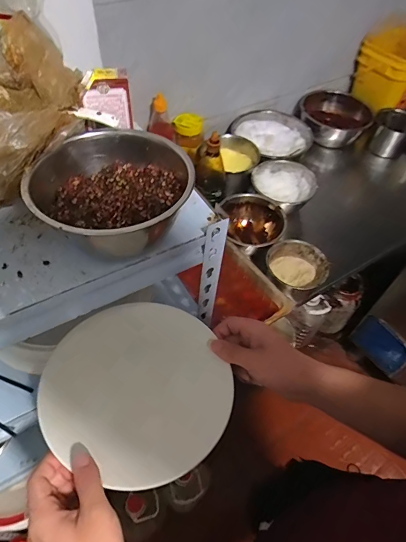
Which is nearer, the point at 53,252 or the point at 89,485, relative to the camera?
the point at 89,485

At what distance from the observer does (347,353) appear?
168.3 cm

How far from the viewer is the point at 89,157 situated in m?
0.403

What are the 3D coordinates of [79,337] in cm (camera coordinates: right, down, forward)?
(-15.4, 8.3, 44.3)

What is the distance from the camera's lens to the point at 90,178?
445 mm

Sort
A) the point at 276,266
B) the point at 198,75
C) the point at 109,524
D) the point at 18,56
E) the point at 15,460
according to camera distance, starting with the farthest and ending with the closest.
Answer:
the point at 198,75 > the point at 276,266 > the point at 15,460 > the point at 18,56 > the point at 109,524

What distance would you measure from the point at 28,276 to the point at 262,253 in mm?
621

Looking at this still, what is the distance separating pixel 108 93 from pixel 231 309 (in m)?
0.480

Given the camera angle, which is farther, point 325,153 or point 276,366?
point 325,153

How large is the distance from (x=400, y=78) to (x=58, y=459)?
1380 millimetres

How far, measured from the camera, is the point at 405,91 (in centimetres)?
122.3

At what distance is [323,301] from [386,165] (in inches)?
19.13

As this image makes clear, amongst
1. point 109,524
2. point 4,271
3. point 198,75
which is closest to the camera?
point 109,524

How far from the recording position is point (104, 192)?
1.443ft

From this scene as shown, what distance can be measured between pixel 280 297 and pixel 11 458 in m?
0.614

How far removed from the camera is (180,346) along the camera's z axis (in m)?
0.452

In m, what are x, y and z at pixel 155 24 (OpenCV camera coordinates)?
(-0.183, -0.939, 1.451)

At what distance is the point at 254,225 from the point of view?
959mm

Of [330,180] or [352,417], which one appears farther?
[330,180]

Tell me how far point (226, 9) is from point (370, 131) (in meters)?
0.638

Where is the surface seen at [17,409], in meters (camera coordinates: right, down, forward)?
(-0.277, 0.206, 0.522)

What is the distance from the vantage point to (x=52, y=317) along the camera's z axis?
40.1cm

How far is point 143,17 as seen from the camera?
1442mm
